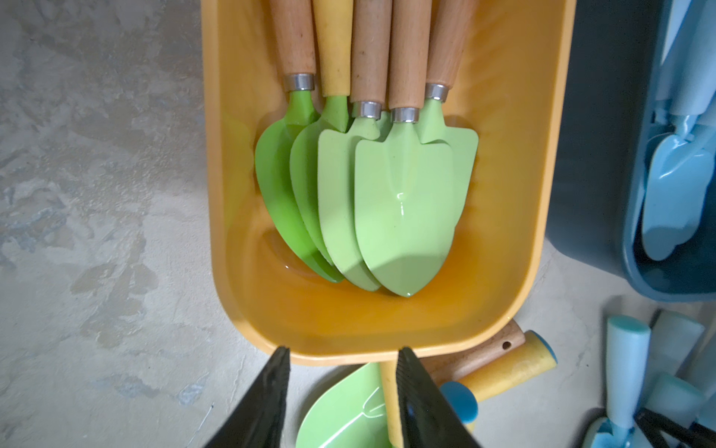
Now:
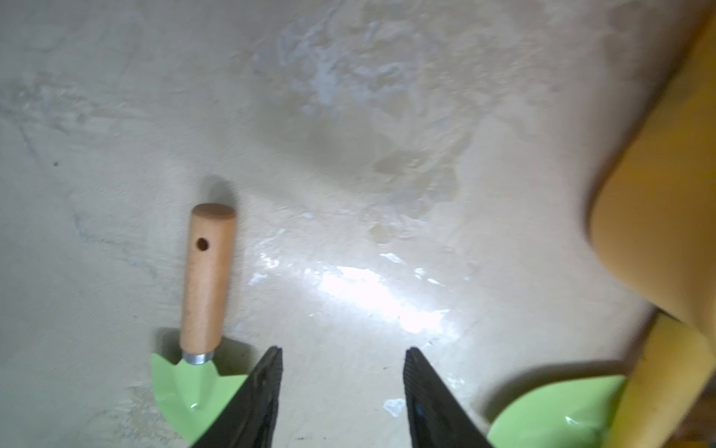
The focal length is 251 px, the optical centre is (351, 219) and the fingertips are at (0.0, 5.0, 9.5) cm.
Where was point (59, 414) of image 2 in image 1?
out of view
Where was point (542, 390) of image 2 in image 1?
[328, 392]
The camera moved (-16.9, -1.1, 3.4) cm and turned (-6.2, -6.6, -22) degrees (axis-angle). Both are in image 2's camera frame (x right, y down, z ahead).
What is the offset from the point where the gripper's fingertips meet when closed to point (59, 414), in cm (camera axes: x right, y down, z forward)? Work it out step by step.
Match in image 1: out of view, so can't triangulate
Depth ~ 18.9 cm
Right of the camera ~ -22.1 cm
Down from the camera ~ 13.8 cm
Offset = (right, down, depth) - fingertips = (-22.1, 13.8, 18.9) - (0.0, 5.0, 9.5) = (-22.1, 8.8, 9.4) cm
Would the fingertips close on that exact spot? no
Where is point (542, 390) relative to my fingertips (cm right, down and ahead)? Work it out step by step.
Match in image 1: (328, 392)
Lens distortion: small
With the camera's turn undone = (328, 392) rotated by (6.2, 6.6, 22) degrees = (304, 339)
Shift in x = 304 - 542 = -238 px
Pixels from centre = 304 - 351 = -47 px
Depth = (focal length * move right - pixels from centre * move ahead) / shift = (251 * (-16.9) - (-47) * 3.4) / (-238) = (-4241.9 - (-159.8)) / (-238) = -4082.1 / (-238) = 17.2 cm
Right of the camera ~ 13.2 cm
Down from the camera ~ 11.0 cm
Offset = (right, down, depth) - fingertips = (13.2, 11.0, 17.2) - (0.0, 5.0, 9.5) = (13.2, 6.0, 7.7) cm
Would the fingertips close on that exact spot? no
